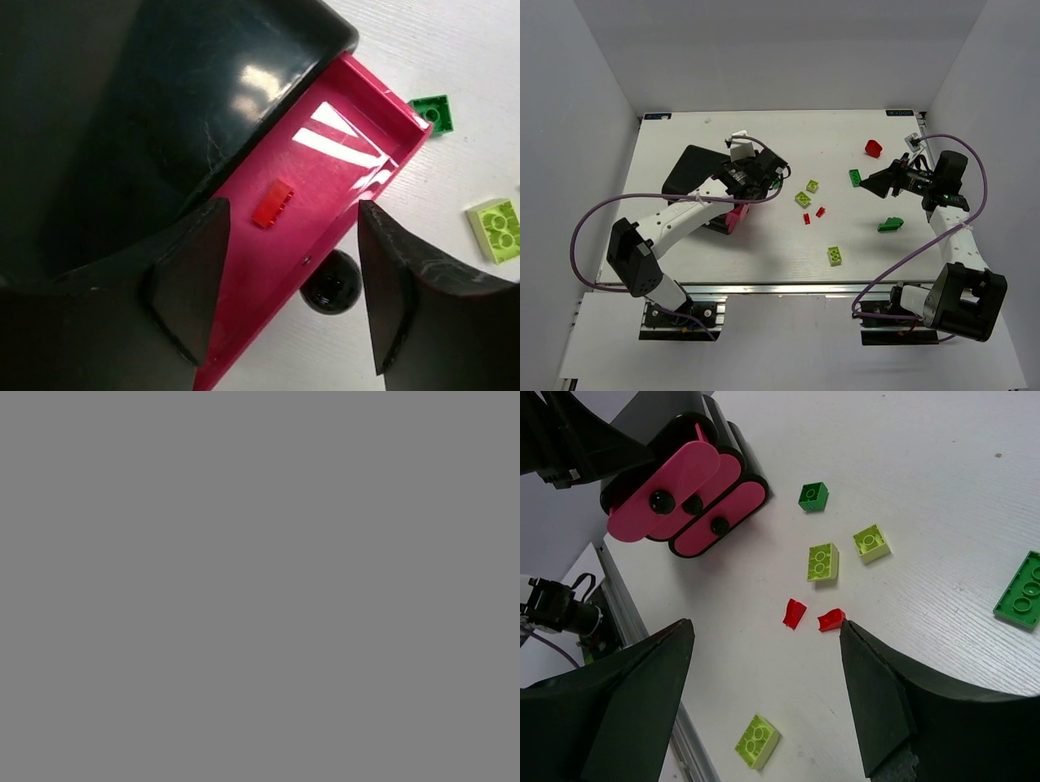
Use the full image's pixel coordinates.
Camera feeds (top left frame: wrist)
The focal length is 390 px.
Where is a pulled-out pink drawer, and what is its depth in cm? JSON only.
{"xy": [338, 135], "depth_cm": 20.2}
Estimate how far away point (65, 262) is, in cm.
15.0
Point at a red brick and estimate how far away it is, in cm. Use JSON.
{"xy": [273, 203], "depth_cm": 19.1}
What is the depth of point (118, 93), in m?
0.155
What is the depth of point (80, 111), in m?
0.154
